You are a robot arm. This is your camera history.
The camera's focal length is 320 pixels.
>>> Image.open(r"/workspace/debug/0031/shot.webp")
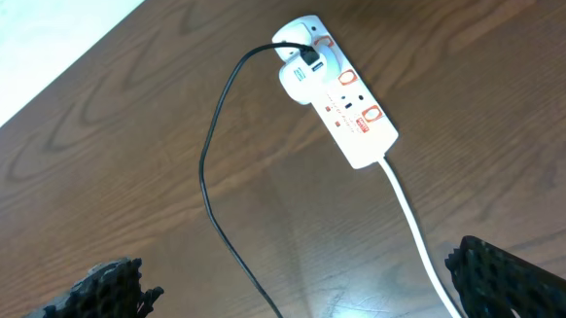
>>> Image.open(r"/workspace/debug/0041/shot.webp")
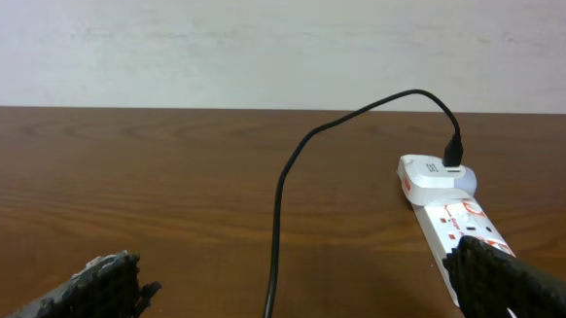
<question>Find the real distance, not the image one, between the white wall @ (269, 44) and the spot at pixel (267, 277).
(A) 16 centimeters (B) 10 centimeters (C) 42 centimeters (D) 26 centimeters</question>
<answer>C</answer>
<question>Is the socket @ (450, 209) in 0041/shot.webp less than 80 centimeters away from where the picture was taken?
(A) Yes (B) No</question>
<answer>A</answer>
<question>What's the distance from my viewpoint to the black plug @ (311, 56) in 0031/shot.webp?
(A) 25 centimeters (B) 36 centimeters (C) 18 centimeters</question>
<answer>B</answer>
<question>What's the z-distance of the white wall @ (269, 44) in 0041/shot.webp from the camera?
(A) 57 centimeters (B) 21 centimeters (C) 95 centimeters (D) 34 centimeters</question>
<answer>A</answer>
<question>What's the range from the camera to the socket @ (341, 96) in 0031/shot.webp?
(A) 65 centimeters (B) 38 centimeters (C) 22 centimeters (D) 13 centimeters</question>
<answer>B</answer>
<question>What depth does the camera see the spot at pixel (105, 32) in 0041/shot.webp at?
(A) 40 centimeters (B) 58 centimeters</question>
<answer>B</answer>
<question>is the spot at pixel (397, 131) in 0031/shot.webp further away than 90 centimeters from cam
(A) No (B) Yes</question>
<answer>A</answer>
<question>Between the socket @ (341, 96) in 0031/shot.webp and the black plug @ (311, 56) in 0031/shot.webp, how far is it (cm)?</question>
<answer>6 centimeters.</answer>
